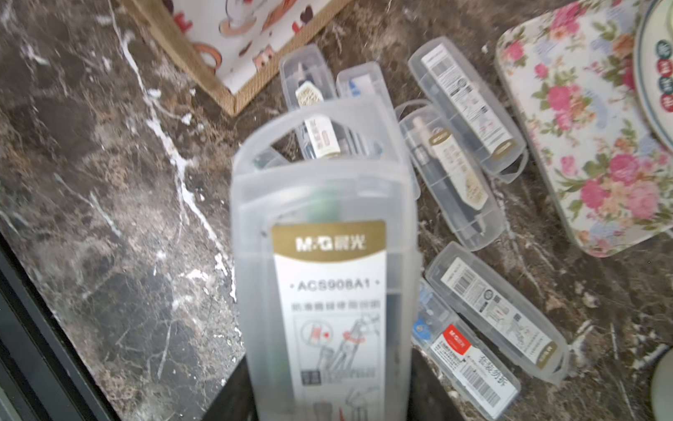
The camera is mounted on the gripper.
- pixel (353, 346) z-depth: 6.9 cm
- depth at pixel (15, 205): 25.0 cm
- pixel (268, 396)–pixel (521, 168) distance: 27.5 cm
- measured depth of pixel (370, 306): 6.6 cm
